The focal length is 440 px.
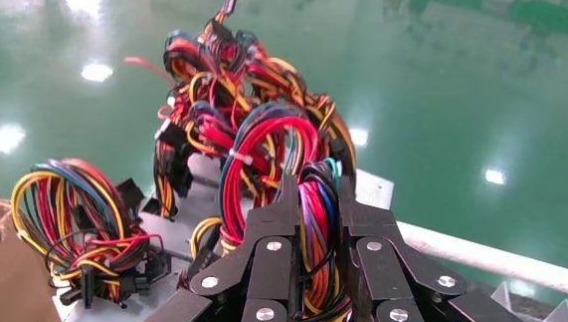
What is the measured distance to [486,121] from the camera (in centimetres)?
264.5

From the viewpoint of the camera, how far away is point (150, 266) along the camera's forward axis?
0.940 feet

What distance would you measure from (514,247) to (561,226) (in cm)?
32.9

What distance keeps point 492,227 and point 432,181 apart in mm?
358

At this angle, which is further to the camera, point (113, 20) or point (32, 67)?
point (113, 20)

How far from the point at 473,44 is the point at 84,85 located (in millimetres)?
2883

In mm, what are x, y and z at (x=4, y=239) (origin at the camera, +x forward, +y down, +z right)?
(389, 71, -253)

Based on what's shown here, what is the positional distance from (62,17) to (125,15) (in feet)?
1.238

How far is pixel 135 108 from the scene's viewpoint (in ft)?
6.894

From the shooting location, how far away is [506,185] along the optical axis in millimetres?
2211

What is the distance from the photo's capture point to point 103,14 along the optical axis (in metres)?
2.815

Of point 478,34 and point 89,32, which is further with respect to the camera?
point 478,34

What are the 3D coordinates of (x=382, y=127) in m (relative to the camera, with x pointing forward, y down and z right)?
(2.475, -0.190, 0.559)

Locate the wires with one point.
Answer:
(315,270)

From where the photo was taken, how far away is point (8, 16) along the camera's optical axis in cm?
261.4

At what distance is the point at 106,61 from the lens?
2.377 m

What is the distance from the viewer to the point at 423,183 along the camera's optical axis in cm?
216.1

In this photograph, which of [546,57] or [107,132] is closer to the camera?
[107,132]
